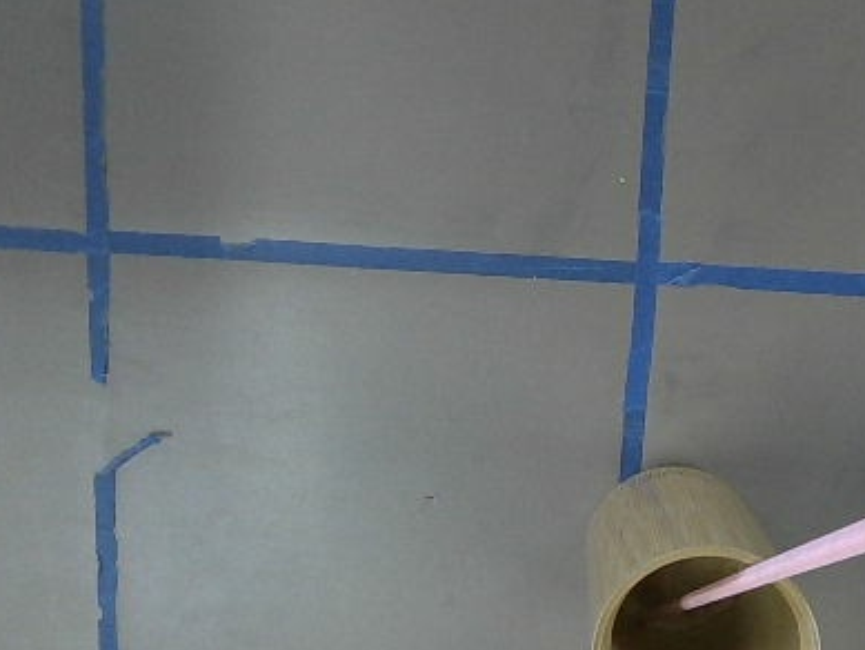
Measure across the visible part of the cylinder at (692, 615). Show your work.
Real span ~ 7.6 cm
Opposite edges: (594, 620), (810, 611)
Span in pixels = sqrt((810 - 594)**2 + (620 - 611)**2) = 216 px
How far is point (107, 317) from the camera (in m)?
0.468
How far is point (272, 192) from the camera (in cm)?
45.6
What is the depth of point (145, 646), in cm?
50.1
